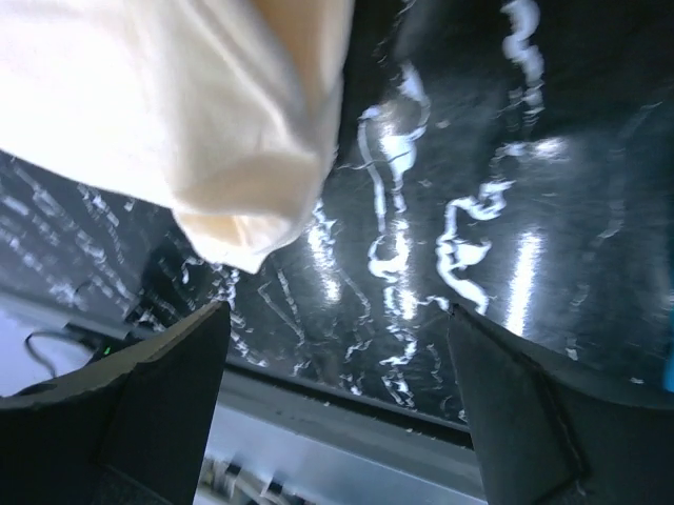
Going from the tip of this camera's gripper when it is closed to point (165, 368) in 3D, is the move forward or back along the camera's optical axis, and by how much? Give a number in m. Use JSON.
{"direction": "back", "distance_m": 0.055}

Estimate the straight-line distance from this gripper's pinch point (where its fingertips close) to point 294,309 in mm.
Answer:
159

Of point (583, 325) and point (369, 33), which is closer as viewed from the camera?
point (369, 33)

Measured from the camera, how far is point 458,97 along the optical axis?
14.7 centimetres

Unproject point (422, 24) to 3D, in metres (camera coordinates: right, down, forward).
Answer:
(0.027, -0.076, 0.134)

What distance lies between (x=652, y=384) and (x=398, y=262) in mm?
148

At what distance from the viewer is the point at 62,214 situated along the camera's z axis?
13.35 inches

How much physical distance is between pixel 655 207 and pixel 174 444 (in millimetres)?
174

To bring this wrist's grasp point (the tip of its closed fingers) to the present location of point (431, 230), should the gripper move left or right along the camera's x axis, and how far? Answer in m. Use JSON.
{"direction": "right", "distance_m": 0.045}

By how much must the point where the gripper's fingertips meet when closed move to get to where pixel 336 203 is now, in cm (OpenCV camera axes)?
(-0.1, -4.6, 5.9)

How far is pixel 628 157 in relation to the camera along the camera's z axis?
13.9 centimetres

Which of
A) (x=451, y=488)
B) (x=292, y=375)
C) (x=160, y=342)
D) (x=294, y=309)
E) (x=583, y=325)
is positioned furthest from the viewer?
(x=451, y=488)

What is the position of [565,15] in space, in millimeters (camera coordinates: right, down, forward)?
(65, -70, 118)

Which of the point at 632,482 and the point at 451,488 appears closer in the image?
the point at 632,482

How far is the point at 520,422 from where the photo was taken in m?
0.088

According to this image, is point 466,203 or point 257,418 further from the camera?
point 257,418

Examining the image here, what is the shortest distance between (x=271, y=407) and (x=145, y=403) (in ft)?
1.416

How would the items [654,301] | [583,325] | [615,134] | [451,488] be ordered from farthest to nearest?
[451,488]
[583,325]
[654,301]
[615,134]

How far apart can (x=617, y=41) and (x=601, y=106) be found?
0.020m

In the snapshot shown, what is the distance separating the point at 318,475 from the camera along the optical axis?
649 mm

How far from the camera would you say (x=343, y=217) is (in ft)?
0.701

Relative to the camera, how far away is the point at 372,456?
47.3 cm

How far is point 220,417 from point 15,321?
0.408 meters

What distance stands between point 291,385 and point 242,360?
0.056 m

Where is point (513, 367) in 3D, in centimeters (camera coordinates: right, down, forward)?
(3.8, 2.5, 9.1)

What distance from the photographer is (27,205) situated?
0.354 m

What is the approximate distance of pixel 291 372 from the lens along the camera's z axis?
39.7cm
